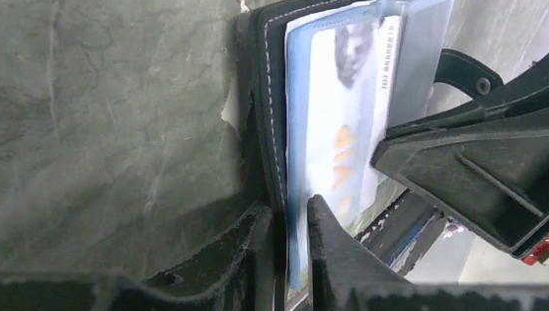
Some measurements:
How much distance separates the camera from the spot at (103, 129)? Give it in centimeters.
about 9.6 cm
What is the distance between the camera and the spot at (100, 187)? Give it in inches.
about 4.0 in
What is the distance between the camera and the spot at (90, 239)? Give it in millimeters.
about 105 mm
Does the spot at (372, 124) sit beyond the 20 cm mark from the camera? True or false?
false
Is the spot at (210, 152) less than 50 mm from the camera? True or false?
false
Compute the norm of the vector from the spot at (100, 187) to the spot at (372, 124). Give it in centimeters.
about 11.0 cm
